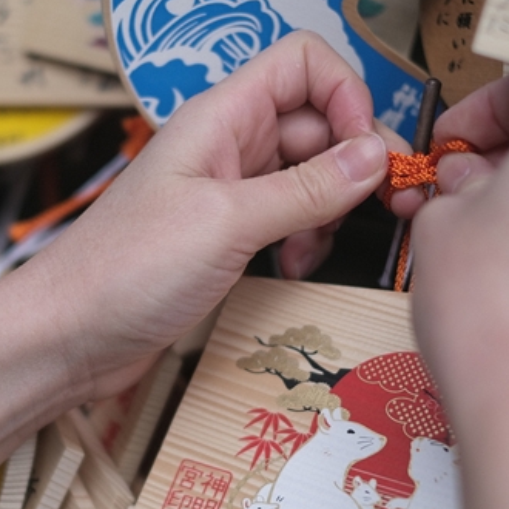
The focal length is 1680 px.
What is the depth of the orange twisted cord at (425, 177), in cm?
51.0
